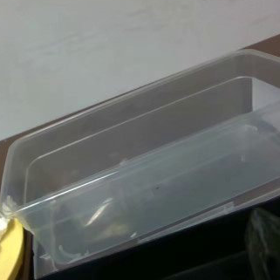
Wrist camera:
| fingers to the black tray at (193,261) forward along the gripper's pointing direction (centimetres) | 10.6 |
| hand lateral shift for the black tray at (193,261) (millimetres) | right by 79 |
